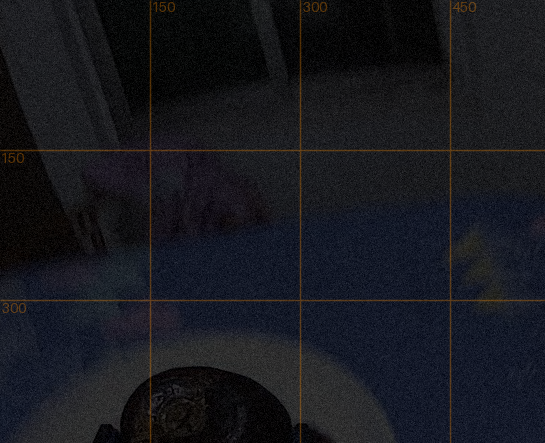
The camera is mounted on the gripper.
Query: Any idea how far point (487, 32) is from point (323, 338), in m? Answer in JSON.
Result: {"value_m": 1.166}
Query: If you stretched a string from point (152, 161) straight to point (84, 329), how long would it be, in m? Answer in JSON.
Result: {"value_m": 0.706}
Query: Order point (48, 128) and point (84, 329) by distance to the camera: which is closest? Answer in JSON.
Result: {"value": "point (84, 329)"}
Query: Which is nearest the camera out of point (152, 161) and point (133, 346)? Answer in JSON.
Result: {"value": "point (133, 346)"}
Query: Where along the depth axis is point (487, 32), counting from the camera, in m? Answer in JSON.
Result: {"value_m": 1.104}
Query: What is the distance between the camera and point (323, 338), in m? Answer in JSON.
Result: {"value_m": 0.354}
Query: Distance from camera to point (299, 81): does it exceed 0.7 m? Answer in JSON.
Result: {"value": true}
